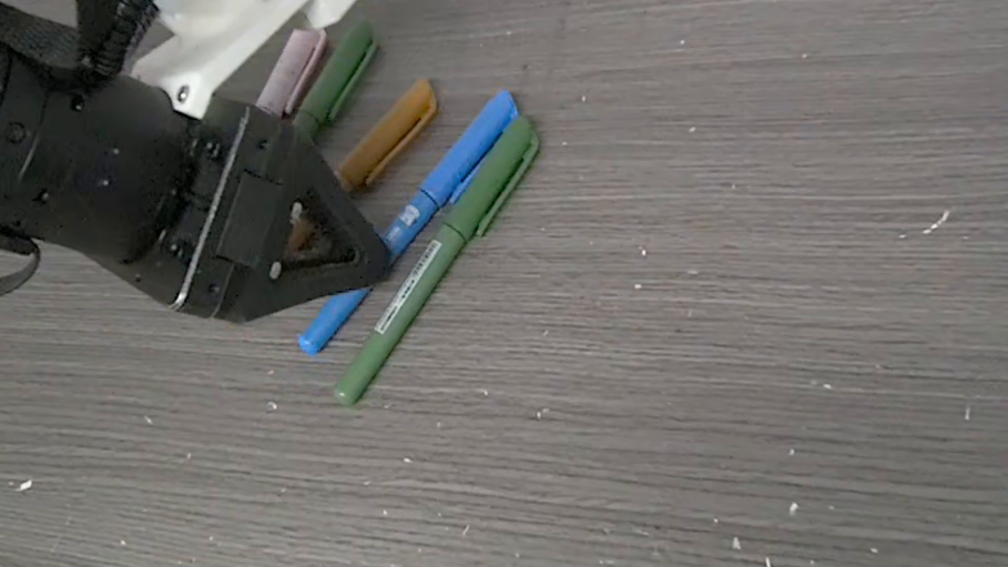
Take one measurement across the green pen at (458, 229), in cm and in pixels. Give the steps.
Physical span ≈ 13.5 cm
Edges: (336, 393), (535, 128)
Span in pixels = √((535 - 336)² + (393 - 128)²) = 331 px
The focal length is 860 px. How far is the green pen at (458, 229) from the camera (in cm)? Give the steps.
Depth = focal length × physical span / span in pixels = 860 × 13.5 / 331 = 35.1 cm
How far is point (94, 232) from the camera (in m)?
0.278
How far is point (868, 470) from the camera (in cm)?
28.1
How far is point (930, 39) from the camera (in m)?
0.353
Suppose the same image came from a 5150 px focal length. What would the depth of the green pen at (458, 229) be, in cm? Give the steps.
Depth = focal length × physical span / span in pixels = 5150 × 13.5 / 331 = 210.0 cm
